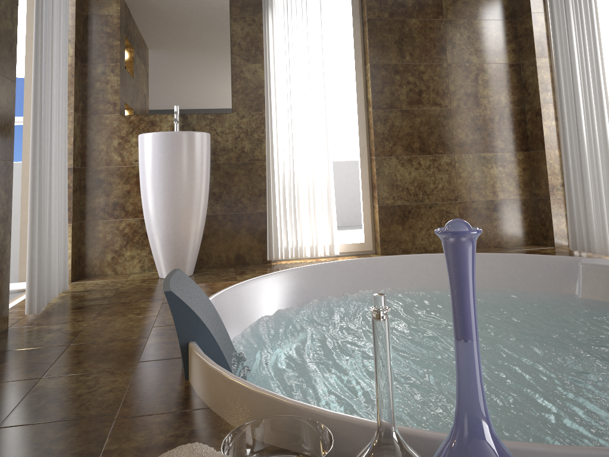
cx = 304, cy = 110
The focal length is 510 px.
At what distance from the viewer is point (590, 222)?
3335 mm

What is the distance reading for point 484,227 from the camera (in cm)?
391

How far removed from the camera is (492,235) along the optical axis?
391 centimetres

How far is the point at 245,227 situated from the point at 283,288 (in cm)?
158

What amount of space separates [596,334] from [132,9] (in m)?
3.29

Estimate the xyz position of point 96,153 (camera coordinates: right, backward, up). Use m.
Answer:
(-1.42, -3.50, -0.29)

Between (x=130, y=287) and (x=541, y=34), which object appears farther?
(x=541, y=34)

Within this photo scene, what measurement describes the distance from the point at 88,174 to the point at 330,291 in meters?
2.06

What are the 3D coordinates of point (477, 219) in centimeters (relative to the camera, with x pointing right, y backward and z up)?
(132, -391, -83)

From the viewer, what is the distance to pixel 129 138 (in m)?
3.55

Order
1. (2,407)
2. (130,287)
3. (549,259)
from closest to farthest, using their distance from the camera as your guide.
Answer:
(2,407) → (549,259) → (130,287)

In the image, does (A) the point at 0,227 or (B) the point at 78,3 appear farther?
(B) the point at 78,3

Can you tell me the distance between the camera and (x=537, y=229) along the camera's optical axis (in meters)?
3.97

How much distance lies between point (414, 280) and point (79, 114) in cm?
244

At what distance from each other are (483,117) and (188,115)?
2.26m

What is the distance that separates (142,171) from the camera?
3.21m

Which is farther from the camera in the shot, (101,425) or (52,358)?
(52,358)

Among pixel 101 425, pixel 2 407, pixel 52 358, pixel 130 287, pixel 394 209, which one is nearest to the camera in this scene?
pixel 101 425

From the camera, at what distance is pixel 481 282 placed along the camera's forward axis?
227 cm

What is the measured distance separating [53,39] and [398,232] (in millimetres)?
2616

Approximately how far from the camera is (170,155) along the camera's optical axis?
315 cm

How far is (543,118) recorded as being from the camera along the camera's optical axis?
153 inches

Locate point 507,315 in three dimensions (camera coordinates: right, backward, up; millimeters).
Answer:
(723, -1830, -729)
